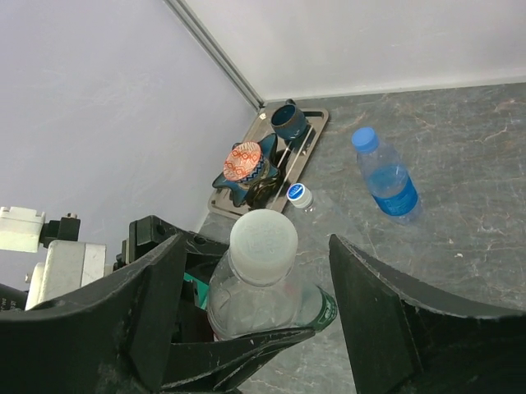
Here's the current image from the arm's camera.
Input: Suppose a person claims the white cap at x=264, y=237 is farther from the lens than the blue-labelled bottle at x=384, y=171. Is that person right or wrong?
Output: wrong
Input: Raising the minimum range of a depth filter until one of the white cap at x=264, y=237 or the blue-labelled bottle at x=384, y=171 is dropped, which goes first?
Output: the white cap
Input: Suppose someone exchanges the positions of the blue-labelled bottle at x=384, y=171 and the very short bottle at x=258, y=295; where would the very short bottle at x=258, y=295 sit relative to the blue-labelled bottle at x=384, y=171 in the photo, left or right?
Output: right
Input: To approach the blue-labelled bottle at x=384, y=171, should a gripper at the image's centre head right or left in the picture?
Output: right
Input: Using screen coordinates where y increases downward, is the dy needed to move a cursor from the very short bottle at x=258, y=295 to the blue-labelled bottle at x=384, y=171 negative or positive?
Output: negative
